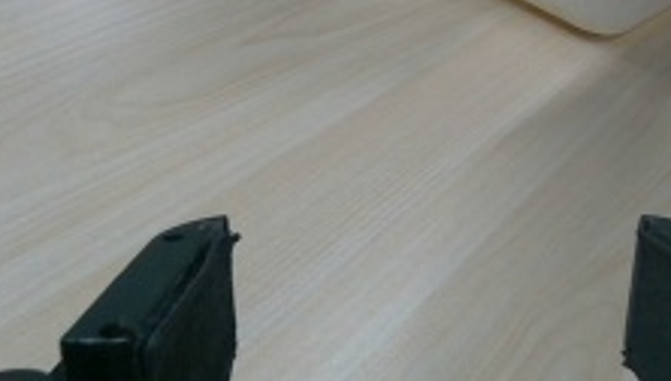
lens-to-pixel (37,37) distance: 12.0 inches
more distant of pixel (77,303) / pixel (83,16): pixel (83,16)
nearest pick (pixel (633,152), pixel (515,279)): pixel (515,279)
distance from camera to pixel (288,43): 12.5 inches
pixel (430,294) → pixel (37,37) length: 8.4 inches
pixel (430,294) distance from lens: 8.2 inches
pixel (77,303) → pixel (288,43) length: 6.6 inches
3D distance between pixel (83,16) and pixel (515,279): 9.3 inches
